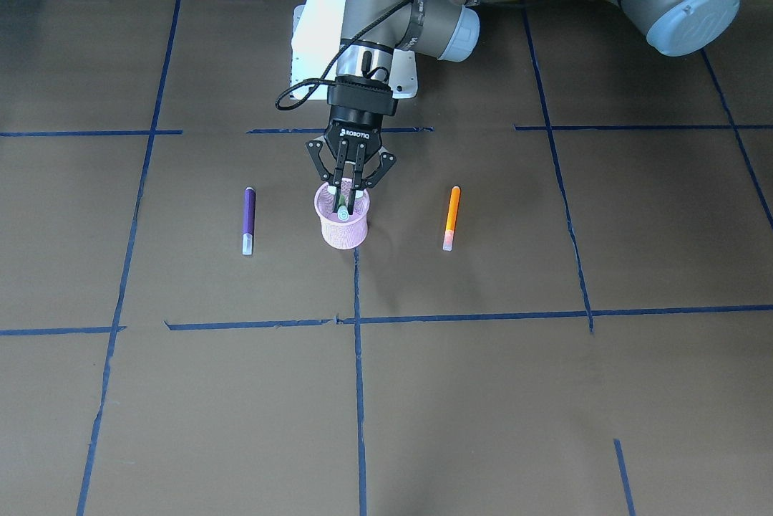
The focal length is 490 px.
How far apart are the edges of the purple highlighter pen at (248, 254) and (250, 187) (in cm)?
13.2
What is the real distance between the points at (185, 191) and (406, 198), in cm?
41.1
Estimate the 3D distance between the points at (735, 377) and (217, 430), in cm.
84.1
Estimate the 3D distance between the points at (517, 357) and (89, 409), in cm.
68.0
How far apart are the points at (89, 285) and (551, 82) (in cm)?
98.9
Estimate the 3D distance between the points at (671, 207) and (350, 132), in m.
0.66
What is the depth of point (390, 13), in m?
0.64
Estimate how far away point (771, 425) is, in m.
0.79
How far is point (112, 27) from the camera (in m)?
1.07
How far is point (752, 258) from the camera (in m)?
0.92
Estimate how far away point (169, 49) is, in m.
1.06
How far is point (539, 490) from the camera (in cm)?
73.8
